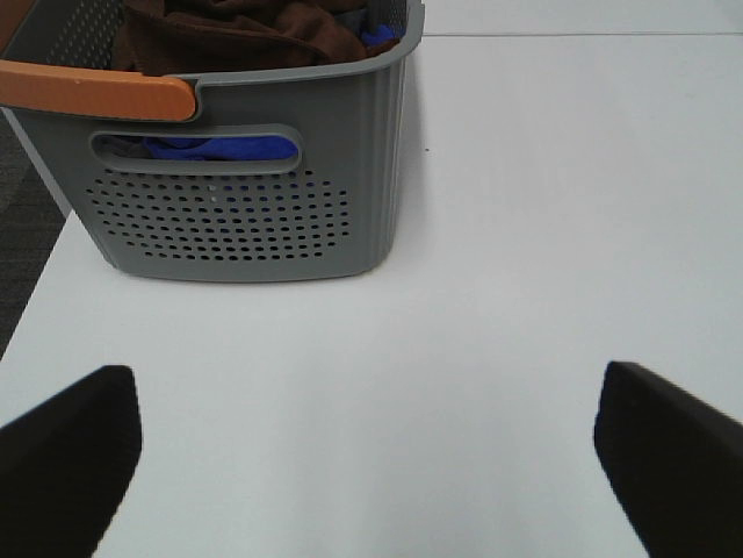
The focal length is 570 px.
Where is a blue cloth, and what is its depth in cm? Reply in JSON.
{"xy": [264, 148], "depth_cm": 34.3}
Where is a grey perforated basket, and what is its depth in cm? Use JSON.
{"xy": [310, 215], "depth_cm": 38.7}
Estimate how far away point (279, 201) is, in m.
0.373
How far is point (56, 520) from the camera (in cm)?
9.1
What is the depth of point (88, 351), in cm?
41.4
